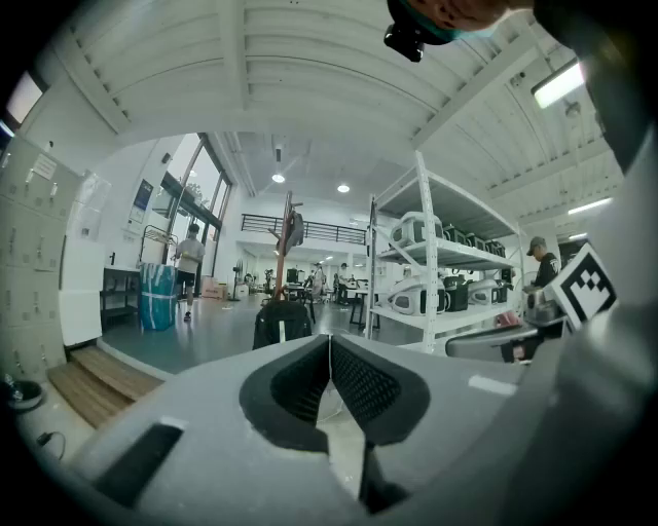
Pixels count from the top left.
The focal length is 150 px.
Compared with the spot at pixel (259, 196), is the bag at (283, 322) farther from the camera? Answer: No.
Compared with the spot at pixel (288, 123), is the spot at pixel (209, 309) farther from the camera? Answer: Yes.
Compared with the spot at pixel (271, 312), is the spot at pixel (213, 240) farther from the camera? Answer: Yes.
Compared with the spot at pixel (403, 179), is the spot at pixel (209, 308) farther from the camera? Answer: Yes.
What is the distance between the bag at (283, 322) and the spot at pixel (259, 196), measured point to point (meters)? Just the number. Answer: 7.10
